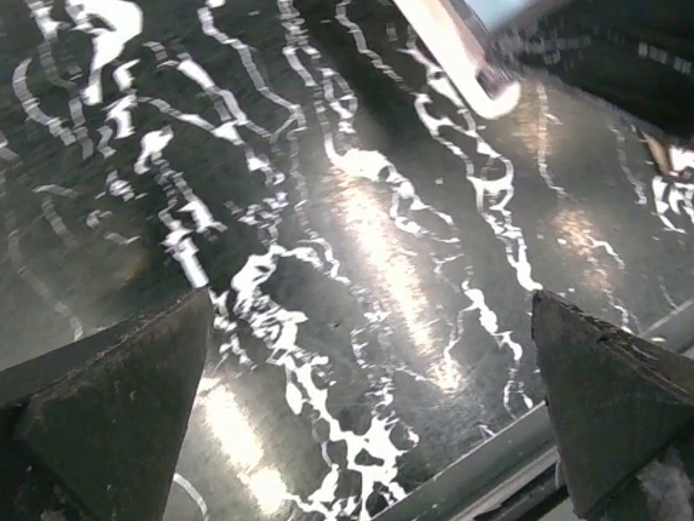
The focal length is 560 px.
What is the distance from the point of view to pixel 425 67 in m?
0.294

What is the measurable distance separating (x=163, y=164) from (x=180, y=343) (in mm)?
160

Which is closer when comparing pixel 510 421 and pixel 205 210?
pixel 205 210

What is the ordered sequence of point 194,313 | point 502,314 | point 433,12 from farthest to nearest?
point 502,314 > point 433,12 > point 194,313

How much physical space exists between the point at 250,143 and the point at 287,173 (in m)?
0.023

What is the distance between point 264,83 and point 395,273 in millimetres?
119

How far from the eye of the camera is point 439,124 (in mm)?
299

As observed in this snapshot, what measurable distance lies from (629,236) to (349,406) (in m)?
0.199

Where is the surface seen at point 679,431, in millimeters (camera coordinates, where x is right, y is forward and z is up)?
(47, 77, -24)

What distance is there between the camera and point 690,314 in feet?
1.157

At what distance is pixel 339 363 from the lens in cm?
29.9

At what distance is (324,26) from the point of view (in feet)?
0.917

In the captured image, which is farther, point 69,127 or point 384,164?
point 384,164

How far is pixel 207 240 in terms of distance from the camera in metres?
0.277

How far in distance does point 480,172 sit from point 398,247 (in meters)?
0.064

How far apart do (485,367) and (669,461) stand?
0.243 meters

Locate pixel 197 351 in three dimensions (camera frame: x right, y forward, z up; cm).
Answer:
(-3.8, 14.5, -2.3)

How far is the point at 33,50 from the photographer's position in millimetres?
251

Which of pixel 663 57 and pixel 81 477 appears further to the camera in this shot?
pixel 663 57

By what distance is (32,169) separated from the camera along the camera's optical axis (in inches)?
10.07

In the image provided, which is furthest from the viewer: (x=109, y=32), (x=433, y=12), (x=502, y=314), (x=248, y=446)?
(x=502, y=314)

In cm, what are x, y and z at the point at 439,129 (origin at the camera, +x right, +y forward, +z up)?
(5.1, 29.9, 7.2)

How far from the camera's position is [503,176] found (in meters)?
0.311
